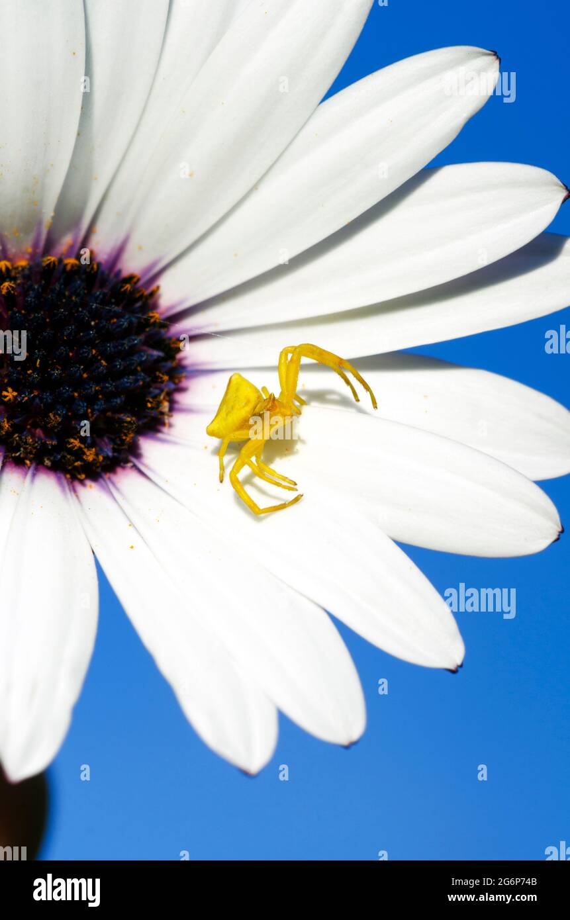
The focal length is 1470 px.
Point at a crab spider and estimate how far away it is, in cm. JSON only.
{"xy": [276, 410], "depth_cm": 9.4}
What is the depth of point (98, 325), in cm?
9.8
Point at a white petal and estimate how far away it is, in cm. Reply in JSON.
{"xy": [407, 482], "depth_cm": 9.3}
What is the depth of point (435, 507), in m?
0.092
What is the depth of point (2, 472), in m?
0.089
